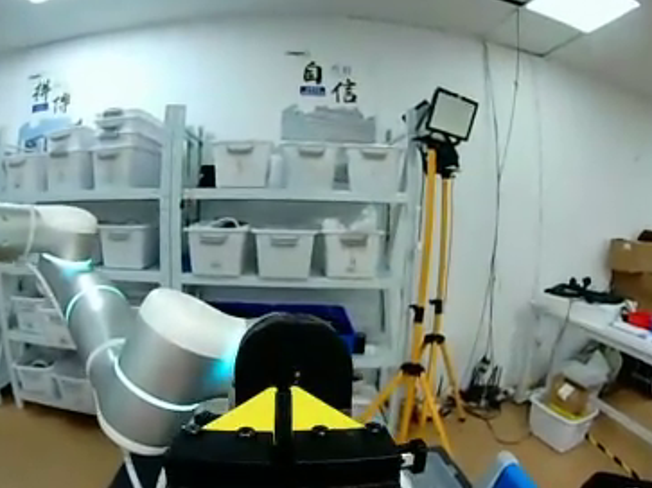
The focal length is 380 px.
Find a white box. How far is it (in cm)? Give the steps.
Pixel: (284, 248)
Edges: (257, 252), (311, 252)
Size in the image = 311 - 257 = 54 px
True size ≈ 24.7 cm
Depth = focal length * true size / size in the image = 380 * 24.7 / 54 = 173.8 cm
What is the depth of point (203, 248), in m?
1.740
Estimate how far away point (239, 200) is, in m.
2.209
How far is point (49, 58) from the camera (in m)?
2.198
